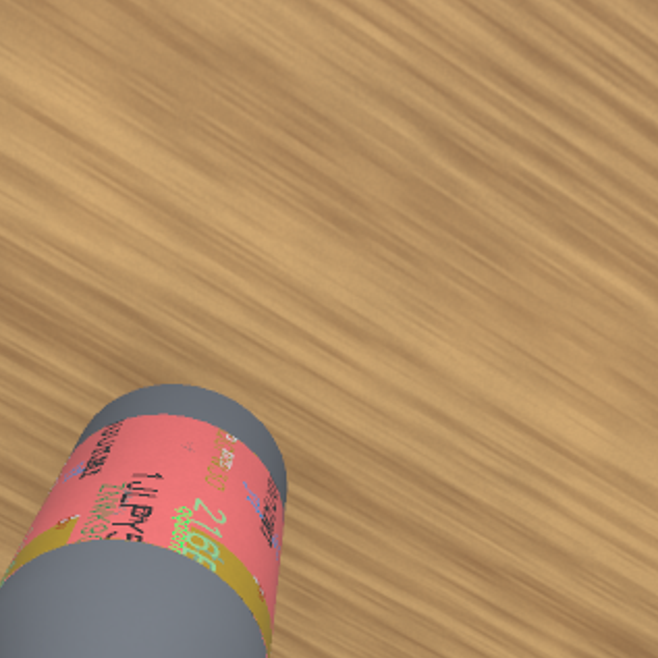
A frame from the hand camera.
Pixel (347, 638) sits 22.8 centimeters from the camera.
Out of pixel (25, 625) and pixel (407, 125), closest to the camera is pixel (25, 625).
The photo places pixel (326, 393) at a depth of 20.7 centimeters.
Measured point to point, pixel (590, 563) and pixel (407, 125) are 10.4 centimeters apart.
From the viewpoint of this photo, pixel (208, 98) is 18.7 centimeters away.
